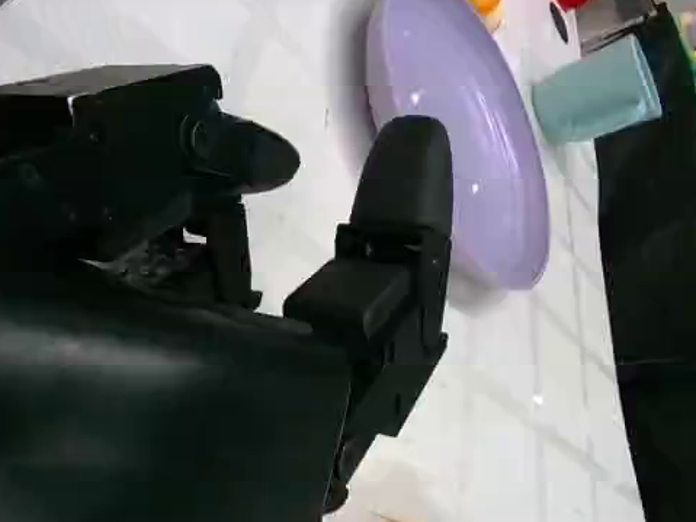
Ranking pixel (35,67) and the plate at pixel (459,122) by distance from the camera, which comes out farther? plate at pixel (459,122)
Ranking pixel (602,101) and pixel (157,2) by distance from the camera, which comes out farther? pixel (602,101)
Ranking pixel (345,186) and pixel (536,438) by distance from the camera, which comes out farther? pixel (536,438)
